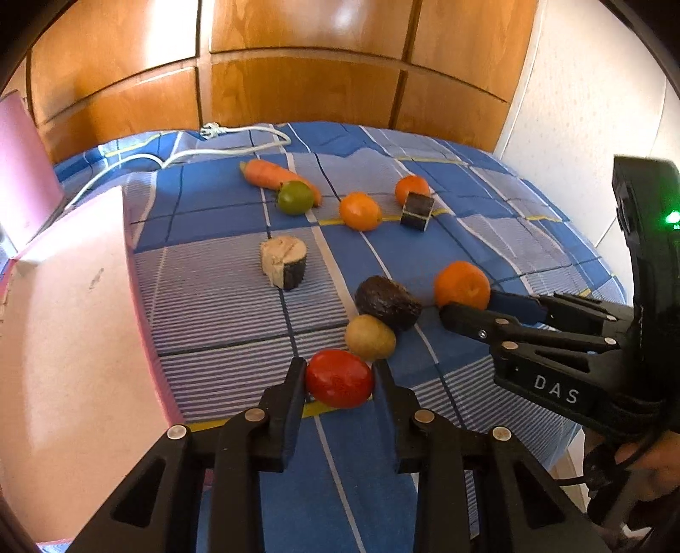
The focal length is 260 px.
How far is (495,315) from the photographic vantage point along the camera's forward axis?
0.121 m

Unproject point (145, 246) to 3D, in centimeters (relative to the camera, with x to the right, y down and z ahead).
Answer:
(-17.1, -4.5, 18.4)

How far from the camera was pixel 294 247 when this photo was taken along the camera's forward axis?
17.0 centimetres

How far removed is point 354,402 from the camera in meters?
0.109

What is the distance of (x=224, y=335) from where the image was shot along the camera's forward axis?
0.145 m

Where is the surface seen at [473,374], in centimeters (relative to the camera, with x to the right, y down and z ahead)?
(8.7, 5.0, 14.6)

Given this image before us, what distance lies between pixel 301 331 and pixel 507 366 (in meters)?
0.113

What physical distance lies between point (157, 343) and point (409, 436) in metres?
0.148

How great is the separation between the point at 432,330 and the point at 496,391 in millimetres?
62

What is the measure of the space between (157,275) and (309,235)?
13.0cm

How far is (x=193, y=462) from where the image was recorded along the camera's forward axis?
60 millimetres

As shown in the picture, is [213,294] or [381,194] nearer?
[213,294]

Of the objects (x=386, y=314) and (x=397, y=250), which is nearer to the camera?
(x=386, y=314)

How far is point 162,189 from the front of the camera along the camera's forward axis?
0.235 meters

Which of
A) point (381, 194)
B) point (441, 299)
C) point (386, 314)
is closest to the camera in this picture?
point (386, 314)

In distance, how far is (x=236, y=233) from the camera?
20.9 cm

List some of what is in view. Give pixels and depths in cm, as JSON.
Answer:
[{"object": "blue checked bedspread", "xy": [238, 298], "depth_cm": 16.5}, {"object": "yellowish potato", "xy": [370, 337], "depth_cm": 13.6}]

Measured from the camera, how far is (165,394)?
0.097m
